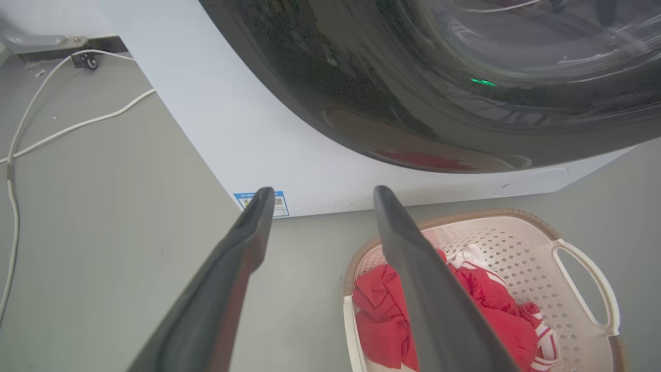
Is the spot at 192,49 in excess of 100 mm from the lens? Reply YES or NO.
YES

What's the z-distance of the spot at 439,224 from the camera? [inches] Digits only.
13.7

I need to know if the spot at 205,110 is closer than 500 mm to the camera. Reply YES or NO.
YES

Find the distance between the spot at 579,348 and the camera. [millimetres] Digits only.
295

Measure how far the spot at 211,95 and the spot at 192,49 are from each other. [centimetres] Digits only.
4.2

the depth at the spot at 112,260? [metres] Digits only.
0.460

